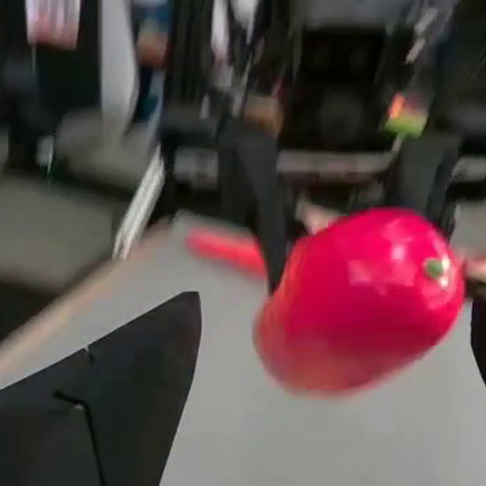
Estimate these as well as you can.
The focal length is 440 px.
(1) If I wanted my jaws lined up with the fruit at [361, 297], how far would I slide sideways?
Solution: 0.6 centimetres to the right
(2) How far does the camera sit from the fruit at [361, 297]?
Solution: 12.7 centimetres
